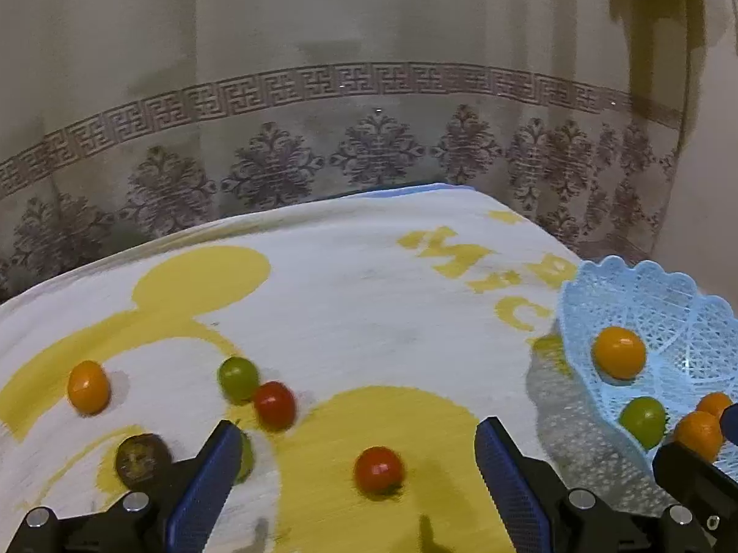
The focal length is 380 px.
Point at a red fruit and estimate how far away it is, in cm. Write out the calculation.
Location: (275, 408)
Endpoints: (267, 382), (283, 429)
Apparent span = sqrt((283 - 267)**2 + (429 - 382)**2) = 50 px
True span ~ 3.1 cm
Distance from the camera = focal length * true span / apparent span = 380 * 3.1 / 50 = 23.6 cm
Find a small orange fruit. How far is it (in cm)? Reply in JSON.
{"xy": [618, 350], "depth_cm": 21.6}
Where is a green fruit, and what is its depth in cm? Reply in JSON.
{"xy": [238, 375], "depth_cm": 23.8}
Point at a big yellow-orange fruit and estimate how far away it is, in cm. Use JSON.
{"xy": [88, 391], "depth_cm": 22.4}
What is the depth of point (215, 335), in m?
0.294
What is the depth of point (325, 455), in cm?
21.5
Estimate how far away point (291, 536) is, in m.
0.176
